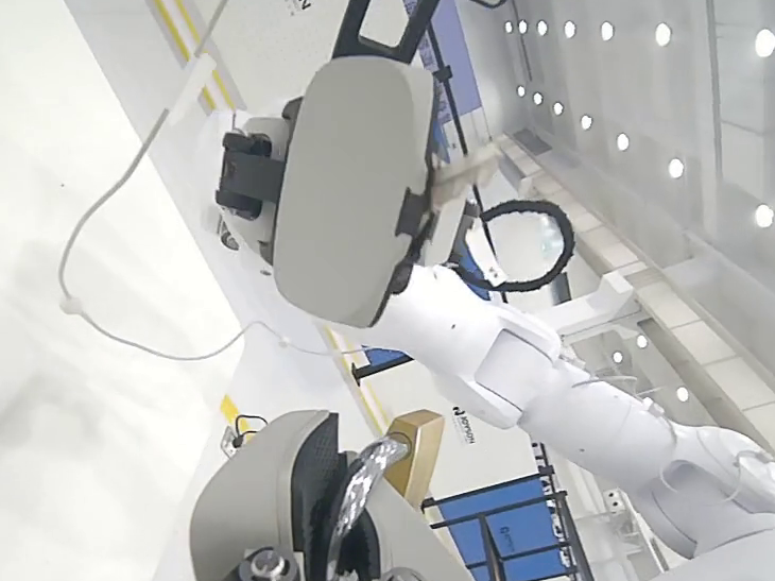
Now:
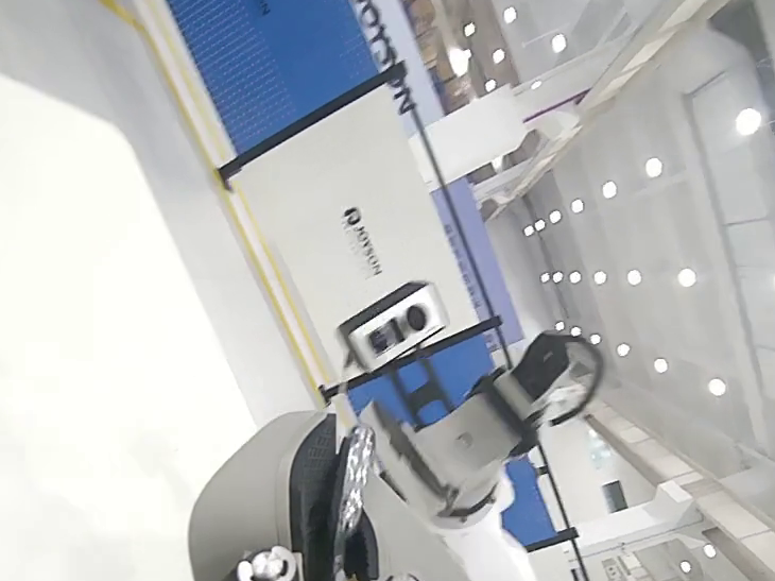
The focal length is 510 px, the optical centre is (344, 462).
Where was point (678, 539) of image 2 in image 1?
[614, 330]
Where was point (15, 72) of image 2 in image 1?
out of view
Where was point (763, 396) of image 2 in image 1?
[719, 179]
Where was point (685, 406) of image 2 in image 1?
[640, 189]
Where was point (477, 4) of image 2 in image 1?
out of view
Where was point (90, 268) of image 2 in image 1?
out of view
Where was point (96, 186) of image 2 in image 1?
out of view
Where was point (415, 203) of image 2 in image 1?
out of view
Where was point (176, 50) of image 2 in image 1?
out of view
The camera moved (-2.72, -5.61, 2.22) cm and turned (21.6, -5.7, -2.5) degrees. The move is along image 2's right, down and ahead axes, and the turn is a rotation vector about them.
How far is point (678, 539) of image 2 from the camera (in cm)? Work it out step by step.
Same point in image 1: (614, 330)
Lens distortion: too large to triangulate
Estimated depth ~ 611.1 cm
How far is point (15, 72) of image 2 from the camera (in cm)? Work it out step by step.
Same point in image 1: out of view, so can't triangulate
Estimated depth ~ 154.1 cm
